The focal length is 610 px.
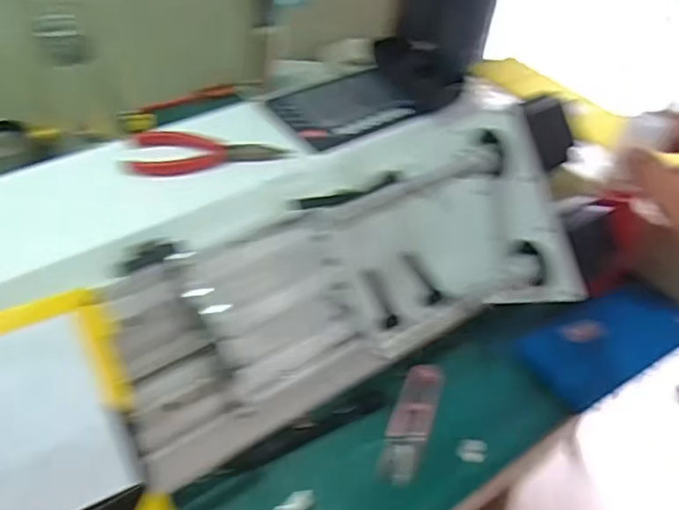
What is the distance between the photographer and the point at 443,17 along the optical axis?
91.0 centimetres

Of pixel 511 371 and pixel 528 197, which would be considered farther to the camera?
pixel 511 371

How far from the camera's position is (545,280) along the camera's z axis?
1.386ft

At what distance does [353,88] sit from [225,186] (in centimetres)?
17.5

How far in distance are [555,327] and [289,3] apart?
0.390 metres

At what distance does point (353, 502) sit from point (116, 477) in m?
0.167

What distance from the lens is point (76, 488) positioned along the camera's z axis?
1.106 feet

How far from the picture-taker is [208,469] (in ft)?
1.420

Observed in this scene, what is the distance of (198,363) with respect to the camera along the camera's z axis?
39.9 centimetres

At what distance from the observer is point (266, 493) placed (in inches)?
16.92

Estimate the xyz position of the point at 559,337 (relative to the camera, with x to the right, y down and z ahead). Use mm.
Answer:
(189, 71, 526)

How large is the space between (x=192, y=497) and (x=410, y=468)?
156mm

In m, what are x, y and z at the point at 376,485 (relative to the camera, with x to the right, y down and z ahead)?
(0.026, 0.165, 0.439)

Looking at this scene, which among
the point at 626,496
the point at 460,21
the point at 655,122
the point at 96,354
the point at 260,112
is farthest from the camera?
the point at 626,496

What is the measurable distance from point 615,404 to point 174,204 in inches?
42.26

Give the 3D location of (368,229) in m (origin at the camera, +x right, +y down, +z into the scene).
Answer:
(0.022, -0.019, 0.463)

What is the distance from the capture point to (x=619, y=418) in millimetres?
1220

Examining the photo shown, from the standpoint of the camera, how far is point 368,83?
0.578 m

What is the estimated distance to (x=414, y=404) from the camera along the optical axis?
0.481m

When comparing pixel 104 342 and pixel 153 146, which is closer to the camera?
pixel 104 342

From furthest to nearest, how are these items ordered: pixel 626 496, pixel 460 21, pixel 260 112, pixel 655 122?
pixel 626 496 → pixel 460 21 → pixel 260 112 → pixel 655 122

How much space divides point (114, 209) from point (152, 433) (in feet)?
0.563

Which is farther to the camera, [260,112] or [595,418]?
[595,418]
